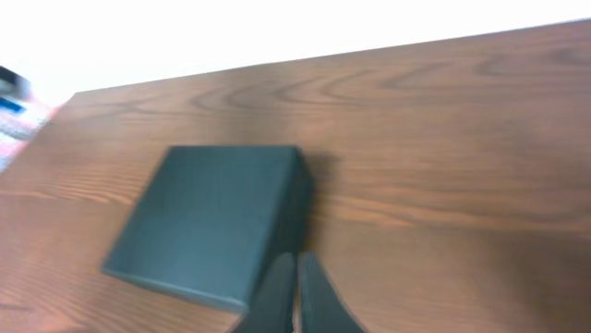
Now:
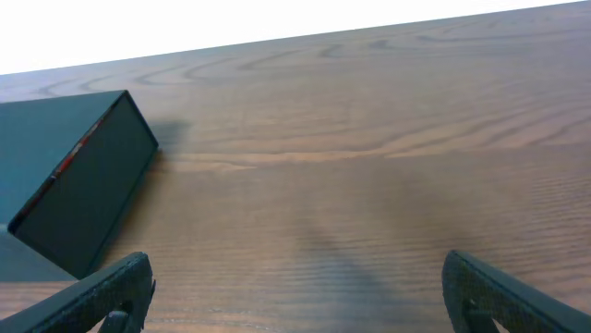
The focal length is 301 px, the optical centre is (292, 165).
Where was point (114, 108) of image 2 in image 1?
[291, 169]
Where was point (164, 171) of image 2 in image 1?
[324, 215]
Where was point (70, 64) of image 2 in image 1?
[209, 68]
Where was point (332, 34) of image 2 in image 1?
[491, 37]
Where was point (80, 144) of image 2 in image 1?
[274, 215]
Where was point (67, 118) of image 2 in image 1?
[254, 179]
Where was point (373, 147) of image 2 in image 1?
[561, 220]
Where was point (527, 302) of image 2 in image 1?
on the gripper
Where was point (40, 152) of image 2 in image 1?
[243, 220]
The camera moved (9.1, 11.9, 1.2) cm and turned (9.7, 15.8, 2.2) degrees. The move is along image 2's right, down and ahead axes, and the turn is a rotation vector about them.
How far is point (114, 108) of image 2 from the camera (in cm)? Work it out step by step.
In image 1: (291, 169)
Lens distortion: small
With the camera's turn undone = (291, 169) rotated by (-9.7, -15.8, -2.2) degrees = (206, 224)
Disparity in y = 224 - 108 = 116 px
Pixels from centre = 224 - 165 = 59 px
Depth = (focal length · move down - pixels from centre · move ahead) / disparity = (301 · 11.9 - 59 · 1.2) / 116 = (3581.9 - 70.8) / 116 = 3511.1 / 116 = 30.3 cm
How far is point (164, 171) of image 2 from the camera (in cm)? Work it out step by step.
In image 1: (324, 215)
Lens distortion: small
With the camera's turn undone = (324, 215) rotated by (-9.7, -15.8, -2.2) degrees = (243, 271)
Disparity in y = 271 - 171 = 100 px
Pixels from centre = 271 - 165 = 106 px
Depth = (focal length · move down - pixels from centre · move ahead) / disparity = (301 · 11.9 - 106 · 1.2) / 100 = (3581.9 - 127.2) / 100 = 3454.7 / 100 = 34.5 cm
